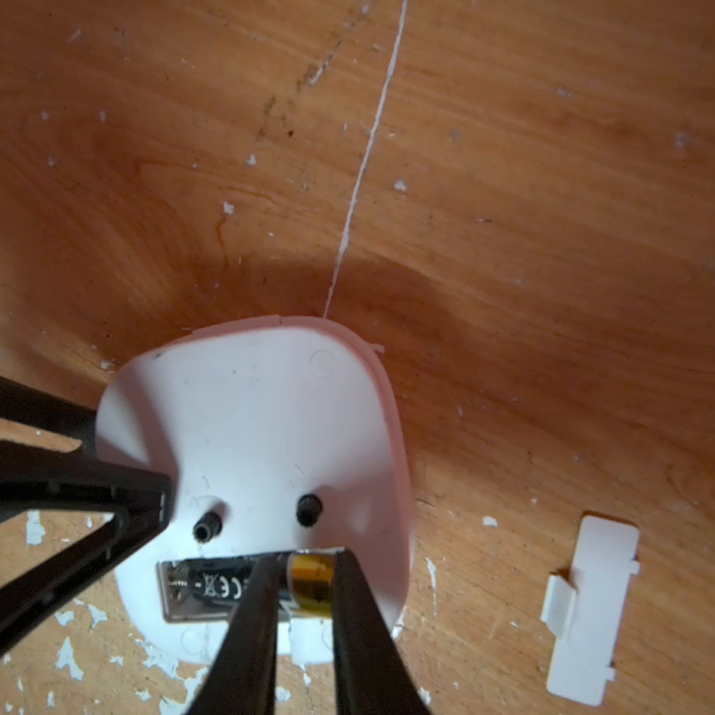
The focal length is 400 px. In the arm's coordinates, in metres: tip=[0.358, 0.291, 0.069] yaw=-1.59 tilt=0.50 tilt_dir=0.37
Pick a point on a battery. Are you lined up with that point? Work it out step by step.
Battery: at (307, 577)
Where the gripper would land: (315, 561)
Error right in the image: about -0.002 m
Error up in the image: about -0.004 m
Image right, in the arm's axes = (cos(yaw), sin(yaw)) = (cos(-1.59), sin(-1.59)) = (-0.019, -1.000)
Image up, in the arm's axes = (-sin(yaw), cos(yaw)) = (1.000, -0.019)
Move = error right * image right + error up * image up = -0.002 * (-0.019, -1.000) + (-0.004) * (1.000, -0.019) = (-0.004, 0.002) m
New position = tip + move = (0.358, 0.291) + (-0.004, 0.002) = (0.354, 0.293) m
Distance to move = sqrt((-0.004)^2 + 0.002^2) = 0.004 m
Lined up (within 0.02 m)? 0.004 < 0.02, so yes
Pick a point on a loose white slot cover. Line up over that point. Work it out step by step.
Loose white slot cover: at (588, 600)
Where the gripper would land: (315, 561)
Error right in the image: about 0.084 m
Error up in the image: about -0.027 m
Image right, in the arm's axes = (cos(yaw), sin(yaw)) = (cos(-1.59), sin(-1.59)) = (-0.019, -1.000)
Image up, in the arm's axes = (-sin(yaw), cos(yaw)) = (1.000, -0.019)
Move = error right * image right + error up * image up = 0.084 * (-0.019, -1.000) + (-0.027) * (1.000, -0.019) = (-0.029, -0.083) m
New position = tip + move = (0.358, 0.291) + (-0.029, -0.083) = (0.329, 0.208) m
Distance to move = sqrt((-0.029)^2 + (-0.083)^2) = 0.088 m
Lined up already (within 0.02 m)? 0.088 >= 0.02, so no
